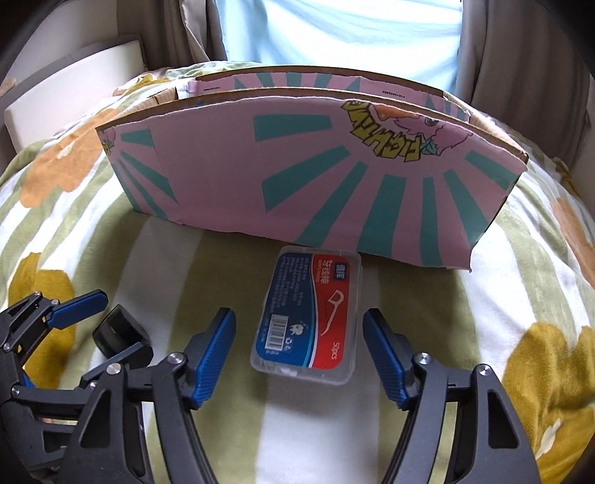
### Estimate the camera's range to the point at <206, 263>. In cm, please. A rough figure will do. Tell me briefly.
Roughly 16 centimetres from the viewpoint.

### Estimate the camera's range to the pink cardboard box located at <298, 179>. In cm, please. A rough figure will do. Tell me briefly.
Roughly 12 centimetres from the viewpoint.

### Estimate the camera's range to the point at <337, 196>. In cm, please. A rough figure will do. Tell me briefly.
Roughly 12 centimetres from the viewpoint.

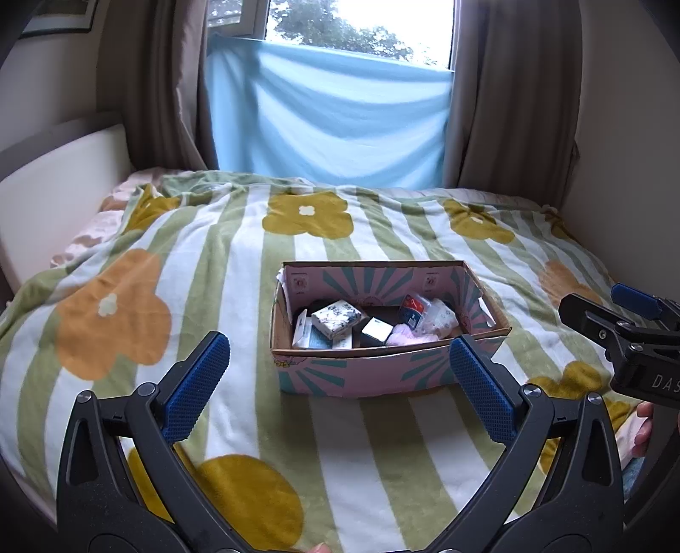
### Estimate the camera's range to the smooth light-blue sheet located at <327, 115>. In cm, please. A rough figure will do. Tell me briefly.
Roughly 100 centimetres from the viewpoint.

### Estimate the camera's range to the plush blanket located at <238, 272>. In cm, please. A rough figure will do. Tell me briefly.
Roughly 47 centimetres from the viewpoint.

### Estimate the camera's range to the small floral-printed carton located at <337, 317>. In cm, please. A rough figure will do. Tell me briefly.
Roughly 38 centimetres from the viewpoint.

